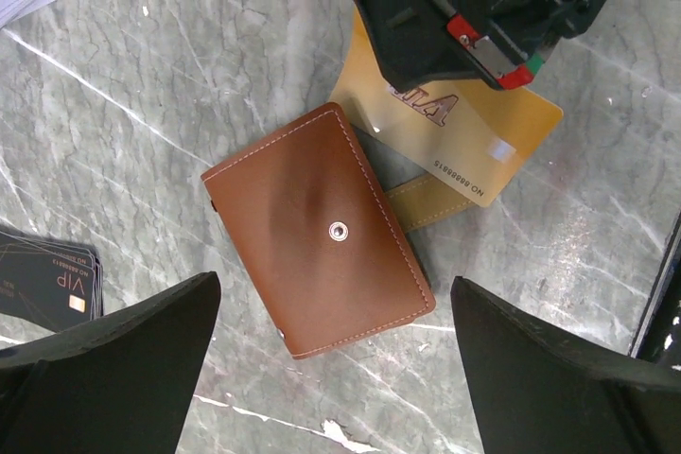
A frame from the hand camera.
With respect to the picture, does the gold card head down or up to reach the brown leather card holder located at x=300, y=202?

down

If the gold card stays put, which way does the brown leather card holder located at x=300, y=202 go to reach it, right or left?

right

